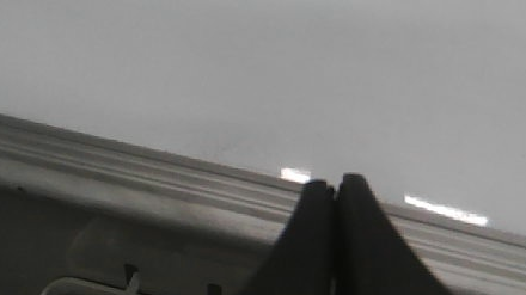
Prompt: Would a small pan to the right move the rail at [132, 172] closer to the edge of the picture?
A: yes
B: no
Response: A

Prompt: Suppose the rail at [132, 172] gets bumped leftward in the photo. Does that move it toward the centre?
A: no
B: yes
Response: A

